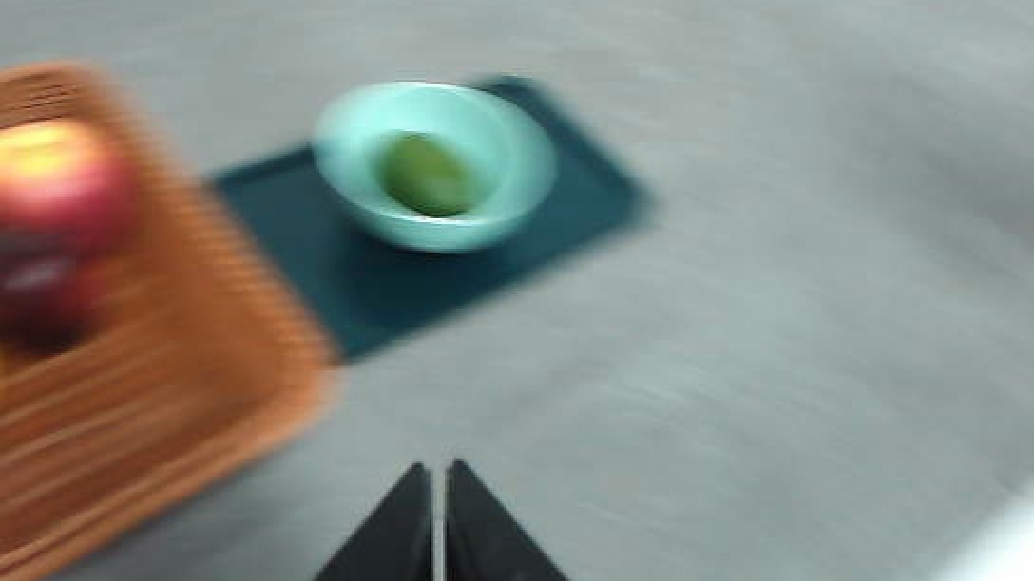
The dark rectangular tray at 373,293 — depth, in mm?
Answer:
About 504 millimetres.
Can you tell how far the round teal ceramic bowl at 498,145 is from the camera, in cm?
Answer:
About 52.3 centimetres.
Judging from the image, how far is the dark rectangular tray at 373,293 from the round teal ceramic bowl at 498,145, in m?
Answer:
About 0.118 metres.
